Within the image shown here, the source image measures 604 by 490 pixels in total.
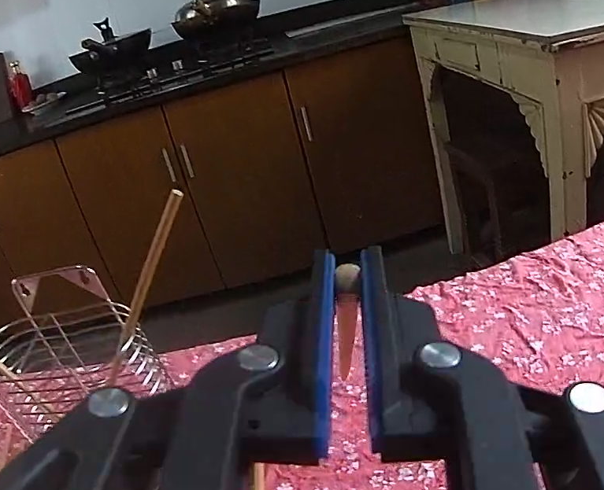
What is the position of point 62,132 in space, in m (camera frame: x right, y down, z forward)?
(-0.739, -0.308, 1.326)

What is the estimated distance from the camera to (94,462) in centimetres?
6.3

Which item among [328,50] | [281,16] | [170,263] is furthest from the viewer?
[281,16]

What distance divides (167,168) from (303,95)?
46.7cm

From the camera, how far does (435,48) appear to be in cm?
110.5

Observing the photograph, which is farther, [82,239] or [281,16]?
[281,16]

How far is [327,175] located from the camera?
4.891 ft

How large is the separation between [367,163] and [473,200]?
0.355 meters

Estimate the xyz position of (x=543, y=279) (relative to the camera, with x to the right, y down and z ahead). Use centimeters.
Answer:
(23.9, 4.3, 44.4)

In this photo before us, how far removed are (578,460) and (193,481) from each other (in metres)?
0.055

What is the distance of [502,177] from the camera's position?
1058 millimetres

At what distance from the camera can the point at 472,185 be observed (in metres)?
1.295

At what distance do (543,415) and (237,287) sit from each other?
1676 millimetres

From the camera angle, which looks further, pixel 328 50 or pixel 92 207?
pixel 92 207

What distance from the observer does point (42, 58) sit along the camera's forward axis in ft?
5.584

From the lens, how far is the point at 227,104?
1347 millimetres

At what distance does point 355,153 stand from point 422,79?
31.1 cm

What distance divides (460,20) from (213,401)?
1025 mm

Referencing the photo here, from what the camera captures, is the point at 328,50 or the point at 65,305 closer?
the point at 328,50

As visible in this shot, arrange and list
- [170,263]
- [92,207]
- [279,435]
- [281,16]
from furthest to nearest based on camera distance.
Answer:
[281,16] > [170,263] > [92,207] > [279,435]

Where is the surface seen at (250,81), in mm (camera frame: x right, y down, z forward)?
(-154, -462, 1324)

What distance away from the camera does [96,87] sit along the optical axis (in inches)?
66.12

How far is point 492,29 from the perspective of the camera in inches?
29.37
